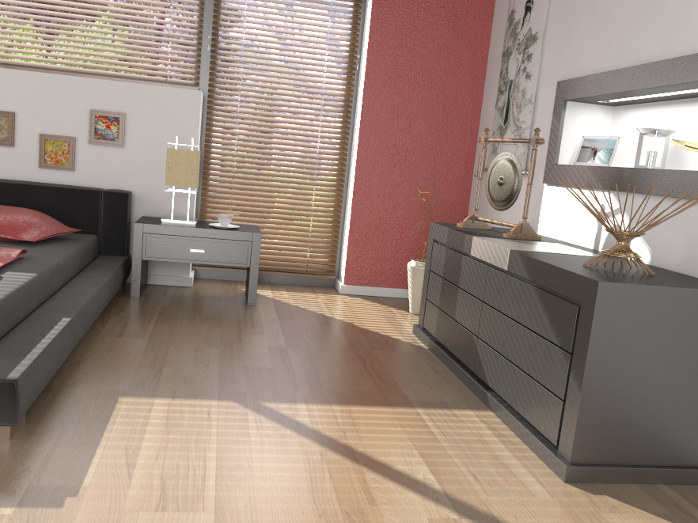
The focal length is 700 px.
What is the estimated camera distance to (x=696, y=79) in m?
2.50

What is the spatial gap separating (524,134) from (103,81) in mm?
2447

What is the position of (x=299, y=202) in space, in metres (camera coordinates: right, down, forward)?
(-0.33, -0.40, 4.73)

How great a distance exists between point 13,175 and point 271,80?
5.50 feet

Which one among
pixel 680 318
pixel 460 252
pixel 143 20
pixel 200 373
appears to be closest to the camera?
pixel 680 318

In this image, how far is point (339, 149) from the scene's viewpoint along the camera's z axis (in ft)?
15.4

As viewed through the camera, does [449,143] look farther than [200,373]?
Yes

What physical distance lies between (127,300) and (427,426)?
210cm

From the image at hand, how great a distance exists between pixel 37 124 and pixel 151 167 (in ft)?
2.24

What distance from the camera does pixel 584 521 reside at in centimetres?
184

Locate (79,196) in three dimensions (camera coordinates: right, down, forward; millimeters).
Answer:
(-1547, -372, 4025)

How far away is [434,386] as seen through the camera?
2871mm

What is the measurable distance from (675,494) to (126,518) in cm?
156

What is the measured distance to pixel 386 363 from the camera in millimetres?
3132

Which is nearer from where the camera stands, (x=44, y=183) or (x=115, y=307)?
(x=115, y=307)

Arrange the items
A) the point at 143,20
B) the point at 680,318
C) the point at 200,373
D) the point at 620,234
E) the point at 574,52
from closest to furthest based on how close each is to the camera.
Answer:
the point at 680,318
the point at 620,234
the point at 200,373
the point at 574,52
the point at 143,20

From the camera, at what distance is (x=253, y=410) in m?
2.40

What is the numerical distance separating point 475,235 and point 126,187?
224 cm

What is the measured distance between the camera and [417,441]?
227 centimetres

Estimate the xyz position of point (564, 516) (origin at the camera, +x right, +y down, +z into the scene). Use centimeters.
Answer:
(57, 68, 186)

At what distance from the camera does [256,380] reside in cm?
272

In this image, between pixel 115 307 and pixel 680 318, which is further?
pixel 115 307

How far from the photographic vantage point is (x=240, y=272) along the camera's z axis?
475 centimetres
